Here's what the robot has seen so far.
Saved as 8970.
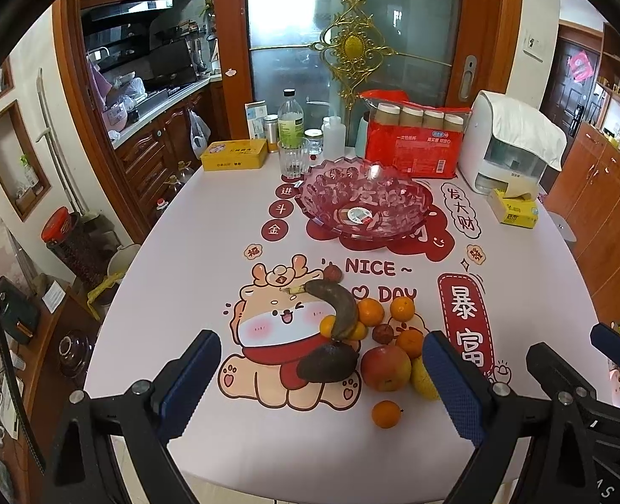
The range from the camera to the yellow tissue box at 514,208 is 52.3 centimetres.
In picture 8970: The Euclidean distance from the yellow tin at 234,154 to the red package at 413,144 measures 48.0 centimetres.
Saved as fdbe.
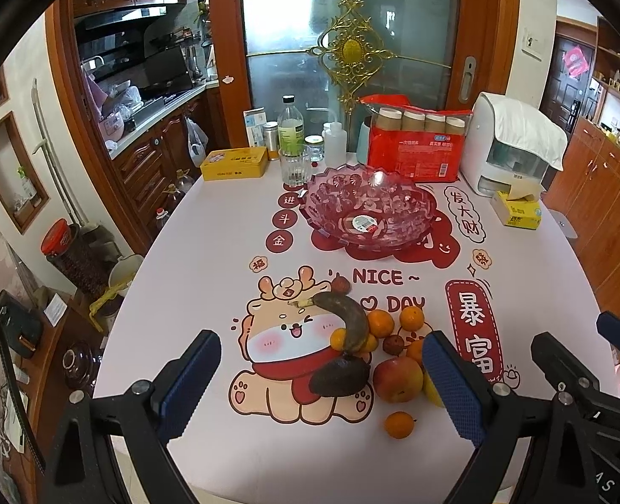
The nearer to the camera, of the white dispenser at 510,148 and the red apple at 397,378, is the red apple.
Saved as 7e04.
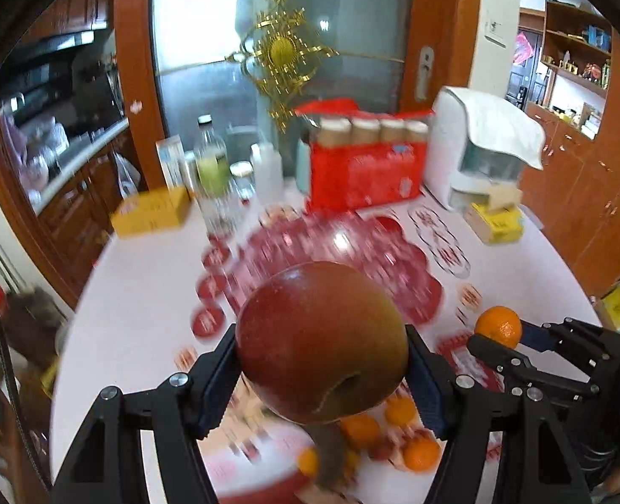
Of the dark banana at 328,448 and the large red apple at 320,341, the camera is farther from the dark banana.
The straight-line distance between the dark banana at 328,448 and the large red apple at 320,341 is 21.1 centimetres.
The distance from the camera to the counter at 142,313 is 36.5 centimetres.
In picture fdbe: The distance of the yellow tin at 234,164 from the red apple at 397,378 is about 63.8 centimetres.
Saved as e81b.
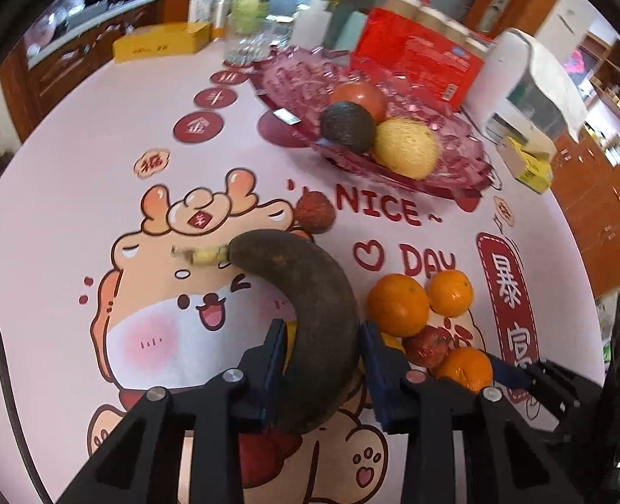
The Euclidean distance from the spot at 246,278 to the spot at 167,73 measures 36.4 centimetres.
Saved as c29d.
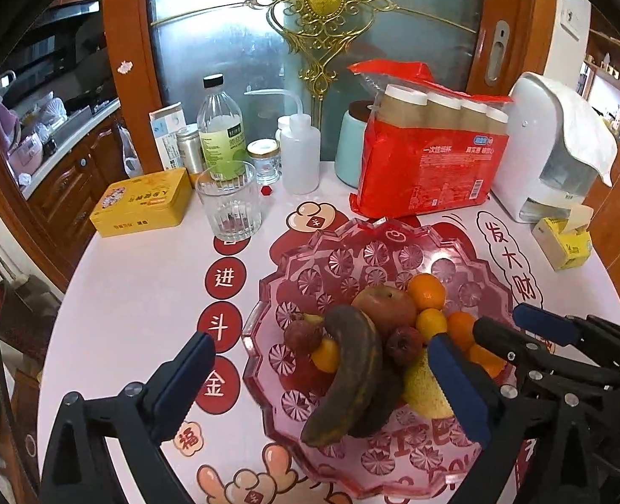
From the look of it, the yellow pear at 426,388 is 17.7 centimetres from the camera.
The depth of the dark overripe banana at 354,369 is 16.3 centimetres.
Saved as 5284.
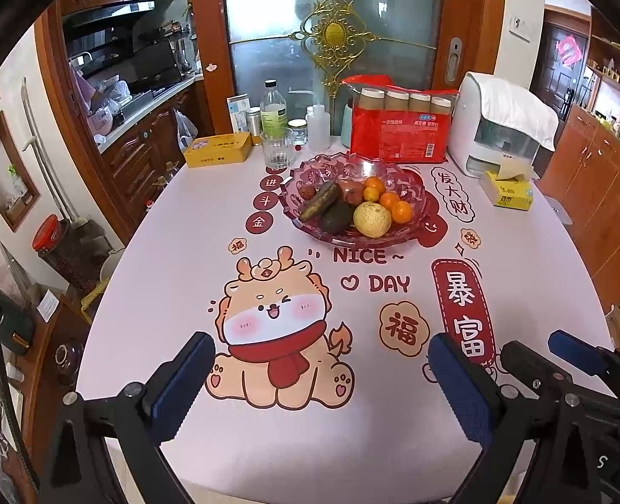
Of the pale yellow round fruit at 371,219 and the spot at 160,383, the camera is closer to the spot at 160,383.
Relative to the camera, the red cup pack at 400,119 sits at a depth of 54.7 centimetres.
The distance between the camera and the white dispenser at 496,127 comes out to 48.6 centimetres.
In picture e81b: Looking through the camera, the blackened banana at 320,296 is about 12.9 centimetres away.
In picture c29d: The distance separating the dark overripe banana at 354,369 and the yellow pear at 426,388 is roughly 7.3 centimetres.
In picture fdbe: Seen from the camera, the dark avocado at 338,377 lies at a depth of 30.7 centimetres.
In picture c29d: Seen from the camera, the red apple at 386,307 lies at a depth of 22.8 centimetres.
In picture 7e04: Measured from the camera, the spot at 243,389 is 29.3 centimetres away.
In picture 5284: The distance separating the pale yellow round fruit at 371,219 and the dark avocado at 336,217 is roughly 6.1 centimetres.
